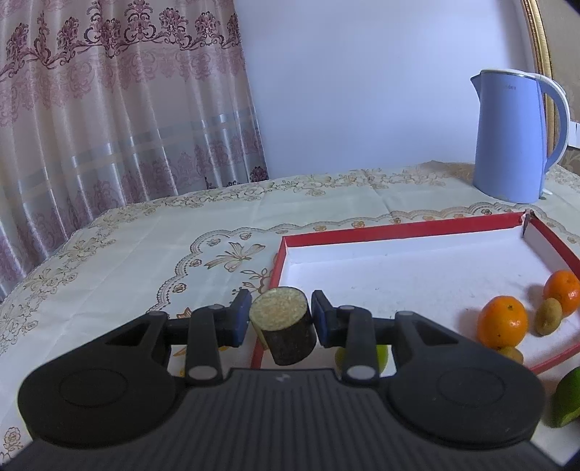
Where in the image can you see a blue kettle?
(515, 138)

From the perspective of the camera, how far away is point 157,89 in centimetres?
78.2

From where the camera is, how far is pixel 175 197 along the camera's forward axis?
618mm

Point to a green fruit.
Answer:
(567, 397)

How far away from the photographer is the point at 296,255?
0.948ft

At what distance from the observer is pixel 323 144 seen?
112.2 centimetres

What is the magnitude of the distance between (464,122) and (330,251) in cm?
89.7

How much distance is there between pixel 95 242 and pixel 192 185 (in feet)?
1.792

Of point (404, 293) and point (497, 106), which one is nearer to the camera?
point (404, 293)

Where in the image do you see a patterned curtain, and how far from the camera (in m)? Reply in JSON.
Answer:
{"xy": [109, 109], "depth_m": 0.673}

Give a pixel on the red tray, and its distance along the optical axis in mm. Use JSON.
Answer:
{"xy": [399, 226], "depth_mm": 269}

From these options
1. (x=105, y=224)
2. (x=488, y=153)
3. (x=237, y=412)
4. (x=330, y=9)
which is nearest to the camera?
(x=237, y=412)

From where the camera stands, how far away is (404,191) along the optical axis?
437 millimetres

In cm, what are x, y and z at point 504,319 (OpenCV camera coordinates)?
(15.3, 6.2, 13.2)

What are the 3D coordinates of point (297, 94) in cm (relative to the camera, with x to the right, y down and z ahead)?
(6.2, -58.1, 106.3)

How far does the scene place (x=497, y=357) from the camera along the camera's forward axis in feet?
0.171

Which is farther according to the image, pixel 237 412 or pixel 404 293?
pixel 404 293

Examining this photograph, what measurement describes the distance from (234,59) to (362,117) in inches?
25.68

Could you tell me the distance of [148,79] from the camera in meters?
0.740

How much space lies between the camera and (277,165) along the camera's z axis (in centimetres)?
128.9

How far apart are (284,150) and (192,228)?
88.8 cm
